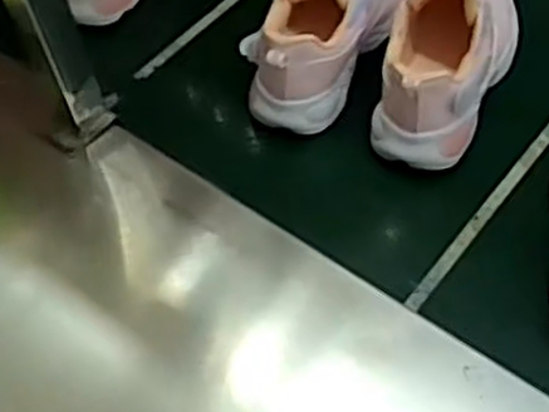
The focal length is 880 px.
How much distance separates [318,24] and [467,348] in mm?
283

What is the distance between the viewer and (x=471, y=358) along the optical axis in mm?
555

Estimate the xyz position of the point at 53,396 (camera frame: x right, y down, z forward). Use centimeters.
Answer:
(-15.5, 13.4, 63.1)

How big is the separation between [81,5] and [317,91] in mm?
229

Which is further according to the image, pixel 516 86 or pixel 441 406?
pixel 516 86

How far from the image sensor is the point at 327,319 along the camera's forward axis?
0.610 m

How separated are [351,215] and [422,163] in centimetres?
8.2

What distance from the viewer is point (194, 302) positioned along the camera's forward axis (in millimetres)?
666

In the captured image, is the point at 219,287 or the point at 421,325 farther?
the point at 219,287

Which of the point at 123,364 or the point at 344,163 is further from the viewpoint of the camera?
the point at 344,163

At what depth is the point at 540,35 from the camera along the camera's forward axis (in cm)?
93.8

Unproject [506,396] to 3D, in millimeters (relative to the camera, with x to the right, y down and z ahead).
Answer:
(147, 120, 545)

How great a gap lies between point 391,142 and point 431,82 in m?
0.063

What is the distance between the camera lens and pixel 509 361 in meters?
0.570

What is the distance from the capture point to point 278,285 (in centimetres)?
63.4

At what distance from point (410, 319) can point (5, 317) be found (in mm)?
282

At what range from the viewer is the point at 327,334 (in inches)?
23.99

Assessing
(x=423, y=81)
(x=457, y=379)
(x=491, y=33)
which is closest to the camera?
(x=457, y=379)

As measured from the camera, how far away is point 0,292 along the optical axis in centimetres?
63.2

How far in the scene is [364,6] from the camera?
691 millimetres

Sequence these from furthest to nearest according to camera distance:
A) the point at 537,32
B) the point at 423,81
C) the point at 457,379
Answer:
the point at 537,32 > the point at 423,81 > the point at 457,379

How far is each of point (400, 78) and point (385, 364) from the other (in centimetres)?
20.2

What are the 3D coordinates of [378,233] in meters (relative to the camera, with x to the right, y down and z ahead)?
(0.086, 0.022, 0.718)
